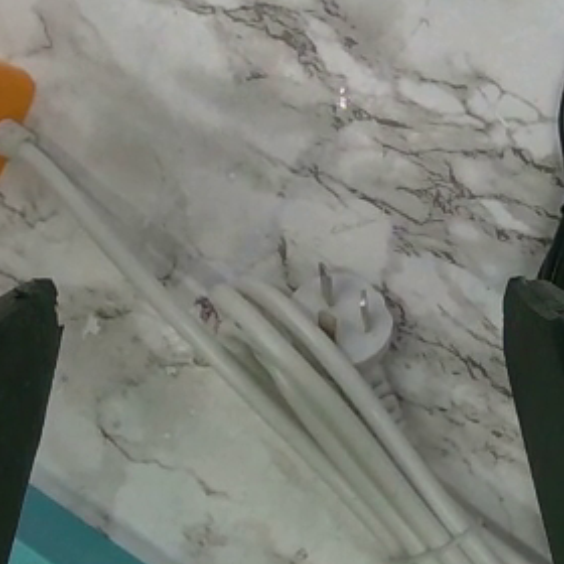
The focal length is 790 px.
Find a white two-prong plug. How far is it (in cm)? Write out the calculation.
Position in the image: (353, 313)
Opposite edges: (345, 354), (392, 315)
Span in the image = √((392 - 345)² + (354 - 315)²) = 61 px
True span ≈ 2.0 cm
Distance from the camera = focal length × true span / span in the image = 790 × 2.0 / 61 = 25.9 cm
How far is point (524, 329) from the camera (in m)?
0.136
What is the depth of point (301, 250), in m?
0.282
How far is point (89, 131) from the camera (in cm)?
30.0
